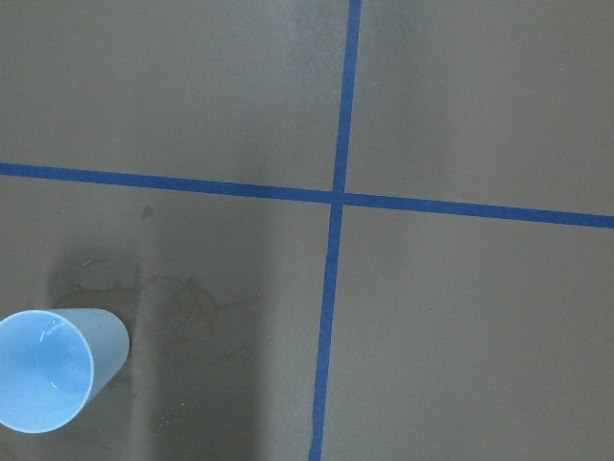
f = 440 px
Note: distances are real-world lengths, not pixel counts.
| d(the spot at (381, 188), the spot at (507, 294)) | 5.3in |
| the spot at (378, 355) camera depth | 14.1in |
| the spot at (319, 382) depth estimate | 14.1in |
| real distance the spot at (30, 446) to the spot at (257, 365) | 7.9in |
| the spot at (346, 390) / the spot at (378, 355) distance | 1.5in |
